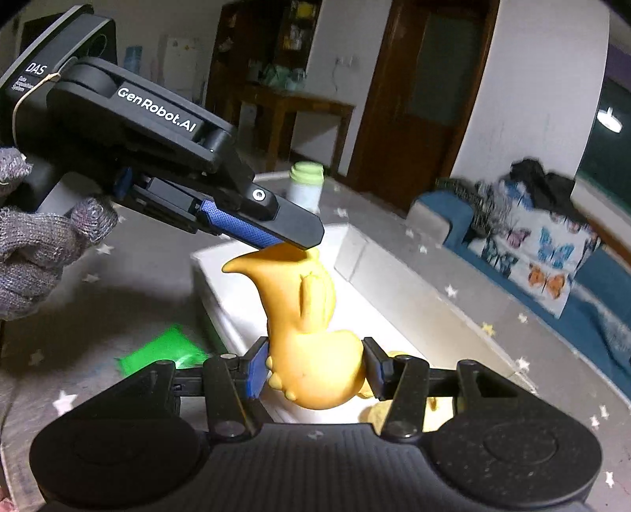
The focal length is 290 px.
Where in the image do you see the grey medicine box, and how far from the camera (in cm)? I don't see any grey medicine box in this image.
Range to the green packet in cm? The depth is 21.1cm.
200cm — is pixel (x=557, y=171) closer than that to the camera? yes
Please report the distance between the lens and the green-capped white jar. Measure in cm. 49.7cm, roughly.
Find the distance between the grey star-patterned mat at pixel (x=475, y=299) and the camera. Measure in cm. Estimated at 41.2cm.
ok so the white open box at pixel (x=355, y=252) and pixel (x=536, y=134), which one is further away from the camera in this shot That would be pixel (x=536, y=134).
